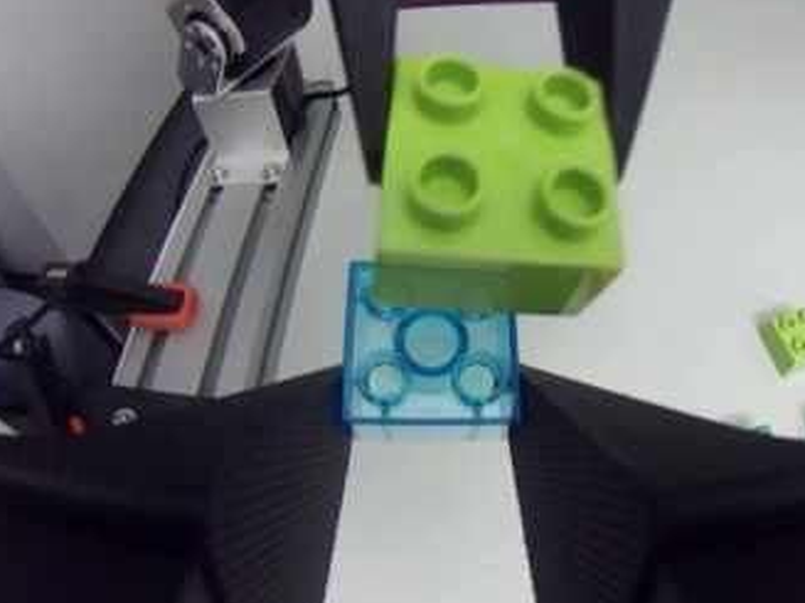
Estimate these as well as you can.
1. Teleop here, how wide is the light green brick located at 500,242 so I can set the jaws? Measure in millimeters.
Approximately 30 millimeters.
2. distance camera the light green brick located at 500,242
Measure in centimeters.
Approximately 6.8 centimeters.
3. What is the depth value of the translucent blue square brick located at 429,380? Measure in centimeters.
Approximately 10.1 centimeters.
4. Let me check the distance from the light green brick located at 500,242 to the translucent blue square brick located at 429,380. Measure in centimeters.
Approximately 4.4 centimeters.
